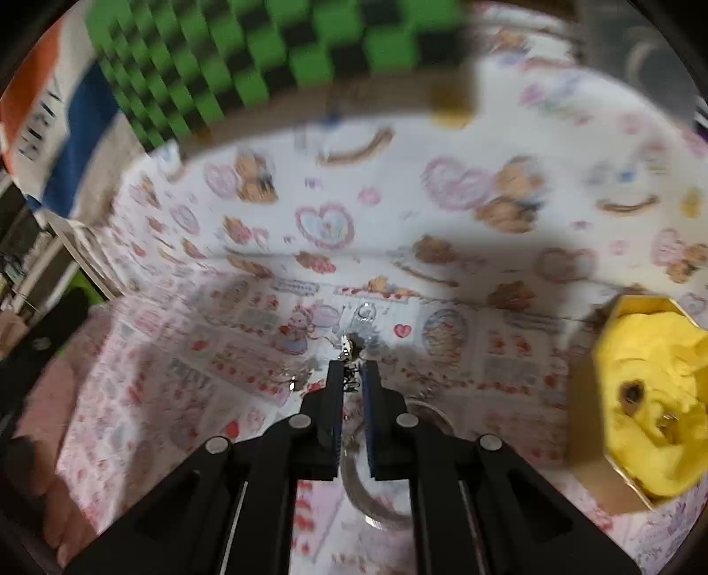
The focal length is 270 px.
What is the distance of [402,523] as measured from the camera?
3.68 inches

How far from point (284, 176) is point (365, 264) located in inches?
2.90

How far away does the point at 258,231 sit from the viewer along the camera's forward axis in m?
0.168

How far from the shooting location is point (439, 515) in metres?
0.042

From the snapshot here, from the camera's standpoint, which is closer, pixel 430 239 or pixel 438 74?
pixel 438 74

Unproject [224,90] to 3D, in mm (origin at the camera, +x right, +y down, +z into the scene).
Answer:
(-49, -81, 73)

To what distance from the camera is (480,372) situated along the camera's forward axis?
134 mm

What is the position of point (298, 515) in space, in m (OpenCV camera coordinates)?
(-0.028, 0.112, 0.104)

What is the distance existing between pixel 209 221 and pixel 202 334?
9.1 cm

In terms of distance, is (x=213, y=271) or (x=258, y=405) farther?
(x=213, y=271)

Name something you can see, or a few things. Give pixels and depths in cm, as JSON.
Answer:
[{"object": "small silver trinket", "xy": [350, 350], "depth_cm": 15.5}, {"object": "patterned cloth", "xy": [186, 336], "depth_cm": 20.0}]

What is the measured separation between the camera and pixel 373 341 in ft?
0.537

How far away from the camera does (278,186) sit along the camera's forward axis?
13.3 cm

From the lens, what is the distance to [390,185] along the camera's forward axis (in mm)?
112

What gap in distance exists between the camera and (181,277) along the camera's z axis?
269 millimetres

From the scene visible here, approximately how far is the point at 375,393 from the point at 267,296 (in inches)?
5.53

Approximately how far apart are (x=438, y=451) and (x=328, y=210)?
4.69 inches

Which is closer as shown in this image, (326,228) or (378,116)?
(378,116)
